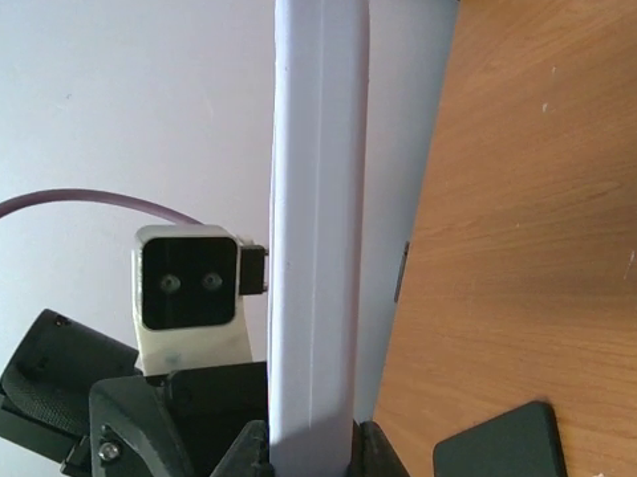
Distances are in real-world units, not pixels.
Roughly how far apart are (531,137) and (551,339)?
0.191m

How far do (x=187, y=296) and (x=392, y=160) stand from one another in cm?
57.8

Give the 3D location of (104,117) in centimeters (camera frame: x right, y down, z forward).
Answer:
(-27.1, -15.3, 65.7)

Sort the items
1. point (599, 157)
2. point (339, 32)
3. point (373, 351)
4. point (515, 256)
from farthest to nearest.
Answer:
1. point (373, 351)
2. point (515, 256)
3. point (599, 157)
4. point (339, 32)

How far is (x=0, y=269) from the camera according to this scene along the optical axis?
61.2 cm

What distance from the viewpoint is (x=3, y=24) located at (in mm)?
632

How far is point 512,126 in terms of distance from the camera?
20.02 inches

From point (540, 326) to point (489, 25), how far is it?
0.380 meters

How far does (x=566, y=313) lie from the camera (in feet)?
1.232

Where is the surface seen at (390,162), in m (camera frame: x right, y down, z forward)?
(0.103, -0.108, 0.753)

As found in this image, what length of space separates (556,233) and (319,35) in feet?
1.270

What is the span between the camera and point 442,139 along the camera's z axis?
0.651m

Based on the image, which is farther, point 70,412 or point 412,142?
point 412,142

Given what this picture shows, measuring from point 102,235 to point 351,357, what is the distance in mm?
635

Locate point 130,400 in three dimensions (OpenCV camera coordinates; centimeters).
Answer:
(-6.5, 5.6, 17.5)

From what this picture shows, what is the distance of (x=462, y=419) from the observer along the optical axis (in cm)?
45.8

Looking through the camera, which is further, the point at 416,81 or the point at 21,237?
the point at 416,81

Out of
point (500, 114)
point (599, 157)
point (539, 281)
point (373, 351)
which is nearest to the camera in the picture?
point (599, 157)

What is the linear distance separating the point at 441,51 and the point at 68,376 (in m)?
0.701

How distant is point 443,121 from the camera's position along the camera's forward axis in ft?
2.172

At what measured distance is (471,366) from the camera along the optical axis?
0.467 m

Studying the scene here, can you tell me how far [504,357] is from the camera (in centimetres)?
42.6
